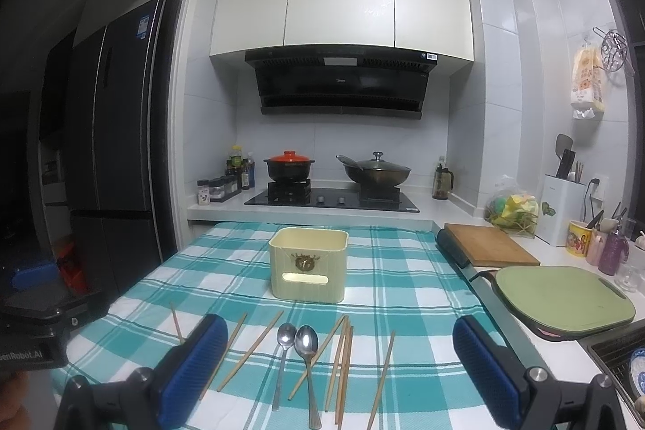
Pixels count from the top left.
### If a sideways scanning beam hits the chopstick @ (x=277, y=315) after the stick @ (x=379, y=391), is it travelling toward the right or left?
Left

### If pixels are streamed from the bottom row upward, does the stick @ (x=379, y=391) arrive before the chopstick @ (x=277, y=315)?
Yes

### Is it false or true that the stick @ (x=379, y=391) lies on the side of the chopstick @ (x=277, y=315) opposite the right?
False

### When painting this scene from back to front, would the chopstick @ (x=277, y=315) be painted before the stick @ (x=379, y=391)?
Yes

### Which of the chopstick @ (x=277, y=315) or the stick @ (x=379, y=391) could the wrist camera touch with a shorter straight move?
The stick

